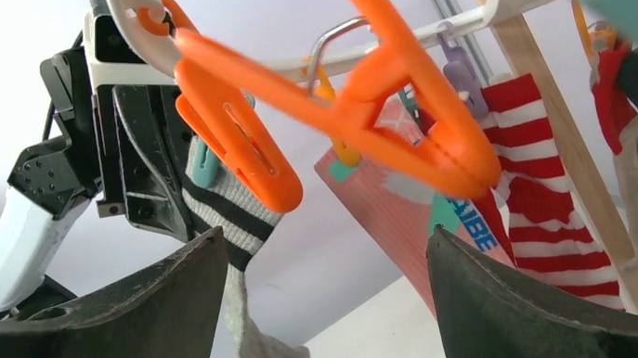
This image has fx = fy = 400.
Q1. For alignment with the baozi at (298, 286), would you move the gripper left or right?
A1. No baozi visible.

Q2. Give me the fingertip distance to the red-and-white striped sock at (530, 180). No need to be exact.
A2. ~0.22m.

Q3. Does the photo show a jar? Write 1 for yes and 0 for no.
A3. 0

